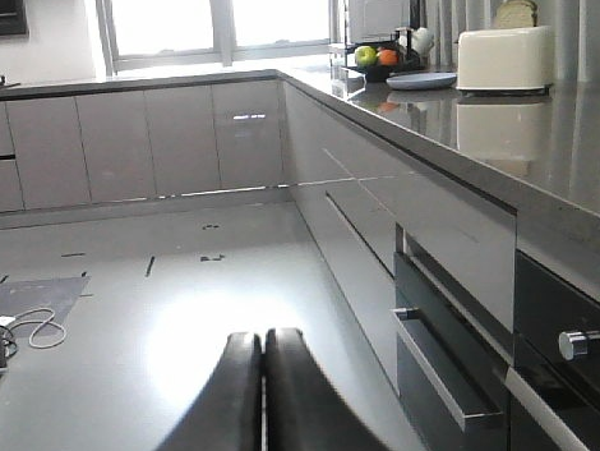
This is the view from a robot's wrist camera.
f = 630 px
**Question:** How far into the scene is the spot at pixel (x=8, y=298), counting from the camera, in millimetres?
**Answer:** 2712

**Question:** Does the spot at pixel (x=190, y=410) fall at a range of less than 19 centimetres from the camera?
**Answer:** yep

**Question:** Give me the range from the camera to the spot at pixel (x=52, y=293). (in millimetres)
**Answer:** 2737

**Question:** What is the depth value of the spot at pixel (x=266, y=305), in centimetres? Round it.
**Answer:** 220

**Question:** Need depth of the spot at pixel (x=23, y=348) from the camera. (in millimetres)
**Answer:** 2247

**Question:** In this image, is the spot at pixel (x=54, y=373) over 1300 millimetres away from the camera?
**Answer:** yep

